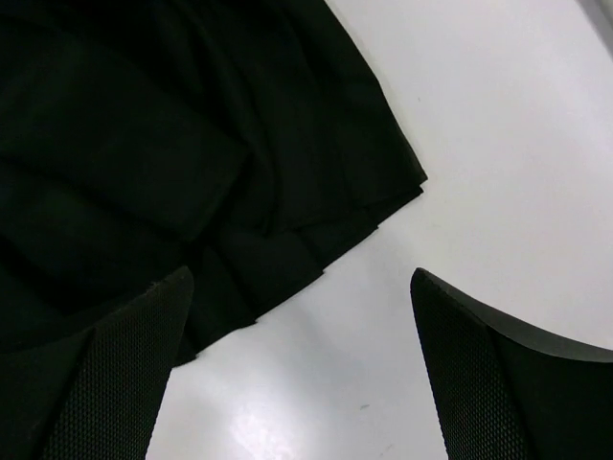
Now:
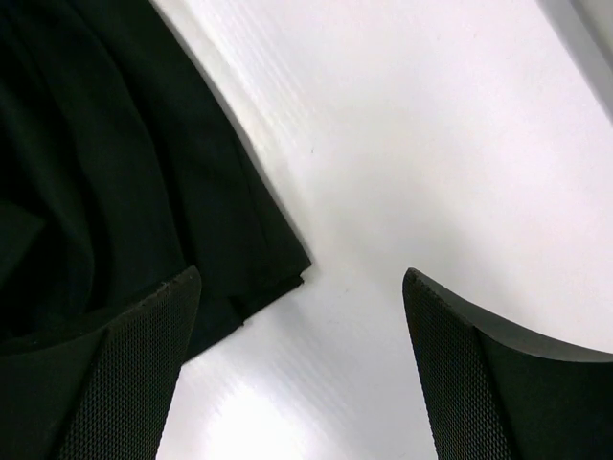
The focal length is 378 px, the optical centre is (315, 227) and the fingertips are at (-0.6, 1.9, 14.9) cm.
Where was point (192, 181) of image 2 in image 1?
[343, 120]
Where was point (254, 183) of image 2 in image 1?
[388, 120]
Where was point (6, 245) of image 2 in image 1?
[226, 166]
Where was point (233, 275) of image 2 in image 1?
[371, 189]
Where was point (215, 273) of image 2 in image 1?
[358, 188]
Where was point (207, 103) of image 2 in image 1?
[358, 59]
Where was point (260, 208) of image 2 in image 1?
[391, 138]
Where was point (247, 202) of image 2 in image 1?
[382, 134]
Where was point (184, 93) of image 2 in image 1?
[341, 53]
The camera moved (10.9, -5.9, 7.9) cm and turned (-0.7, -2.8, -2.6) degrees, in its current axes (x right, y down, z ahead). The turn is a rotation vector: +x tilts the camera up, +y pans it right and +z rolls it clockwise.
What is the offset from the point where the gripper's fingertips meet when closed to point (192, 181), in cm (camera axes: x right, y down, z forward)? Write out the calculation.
In image 1: (343, 120)
Lens distortion: small
Without the rotation = (343, 120) rotated by (0.7, 2.8, 2.6) degrees = (367, 116)
Shift in x = 367 − 192 = 175 px
Pixels from centre = 367 − 315 = 52 px
Depth = (focal length × move right − pixels from centre × move ahead) ÷ shift = (378 × 10.9 − 52 × 7.9) ÷ 175 = (4120.2 − 410.8) ÷ 175 = 3709.4 ÷ 175 = 21.2 cm
Right of the camera = (x − centre x) × depth ÷ focal length = (192 − 315) × 21.2 ÷ 378 = -6.9 cm
Down from the camera = (y − centre y) × depth ÷ focal length = (181 − 227) × 21.2 ÷ 378 = -2.6 cm
Offset = (right, down, depth) − fingertips = (-6.9, -2.6, 21.2) − (-0.6, 1.9, 14.9) = (-6.3, -4.5, 6.3) cm
Between the fingers? no
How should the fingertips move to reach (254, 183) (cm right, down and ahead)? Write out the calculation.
In image 1: (388, 120)
Lens distortion: small
Without the rotation = (388, 120) rotated by (0.7, 2.8, 2.6) degrees = (413, 118)
Shift in x = 413 − 254 = 159 px
Pixels from centre = 413 − 315 = 98 px
Depth = (focal length × move right − pixels from centre × move ahead) ÷ shift = (378 × 10.9 − 98 × 7.9) ÷ 159 = (4120.2 − 774.2) ÷ 159 = 3346 ÷ 159 = 21.0 cm
Right of the camera = (x − centre x) × depth ÷ focal length = (254 − 315) × 21.0 ÷ 378 = -3.4 cm
Down from the camera = (y − centre y) × depth ÷ focal length = (183 − 227) × 21.0 ÷ 378 = -2.4 cm
Offset = (right, down, depth) − fingertips = (-3.4, -2.4, 21.0) − (-0.6, 1.9, 14.9) = (-2.8, -4.3, 6.1) cm
Between the fingers? no
